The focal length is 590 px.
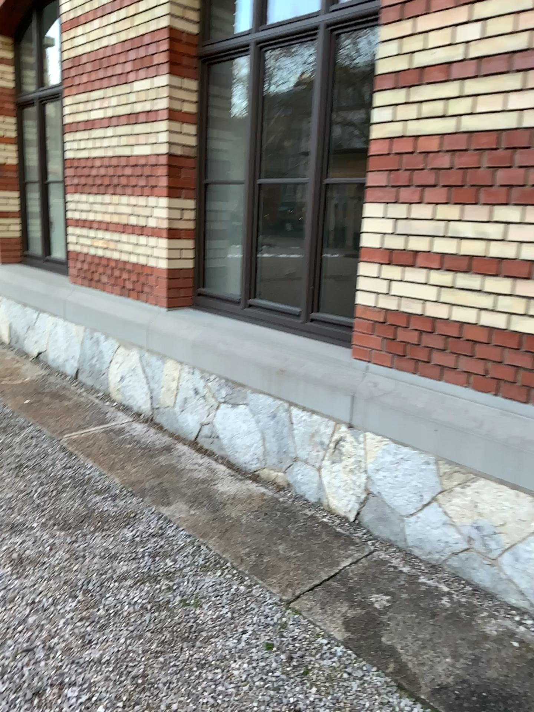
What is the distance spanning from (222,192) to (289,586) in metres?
2.64

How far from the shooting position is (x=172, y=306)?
432cm

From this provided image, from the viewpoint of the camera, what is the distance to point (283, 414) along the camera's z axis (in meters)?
3.30

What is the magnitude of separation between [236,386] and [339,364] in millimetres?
785

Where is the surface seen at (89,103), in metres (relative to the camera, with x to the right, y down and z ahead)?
(-1.42, -1.97, 4.73)

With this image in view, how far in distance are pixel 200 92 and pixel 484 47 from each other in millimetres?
2281

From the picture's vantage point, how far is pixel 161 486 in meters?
3.37

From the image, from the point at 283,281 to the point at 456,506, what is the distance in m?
1.73

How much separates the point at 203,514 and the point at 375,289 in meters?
1.45

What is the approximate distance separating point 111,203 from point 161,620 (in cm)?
329

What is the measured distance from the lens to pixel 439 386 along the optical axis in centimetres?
263

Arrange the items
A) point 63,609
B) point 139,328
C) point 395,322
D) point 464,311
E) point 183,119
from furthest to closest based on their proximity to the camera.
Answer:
1. point 139,328
2. point 183,119
3. point 395,322
4. point 464,311
5. point 63,609

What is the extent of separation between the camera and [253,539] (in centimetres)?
285

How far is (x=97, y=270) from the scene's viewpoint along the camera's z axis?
16.2ft

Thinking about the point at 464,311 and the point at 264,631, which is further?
the point at 464,311

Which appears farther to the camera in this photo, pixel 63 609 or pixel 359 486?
pixel 359 486

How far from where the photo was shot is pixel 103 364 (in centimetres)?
478

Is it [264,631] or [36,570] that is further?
[36,570]

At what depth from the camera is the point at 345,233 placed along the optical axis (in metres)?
3.30

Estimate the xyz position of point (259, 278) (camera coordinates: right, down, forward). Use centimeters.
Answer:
(-5, -46, 385)

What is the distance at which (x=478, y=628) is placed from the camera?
227 centimetres

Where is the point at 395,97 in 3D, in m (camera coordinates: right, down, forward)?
(0.58, -1.12, 2.63)

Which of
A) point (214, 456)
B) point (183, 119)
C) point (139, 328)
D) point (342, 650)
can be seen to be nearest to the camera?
point (342, 650)
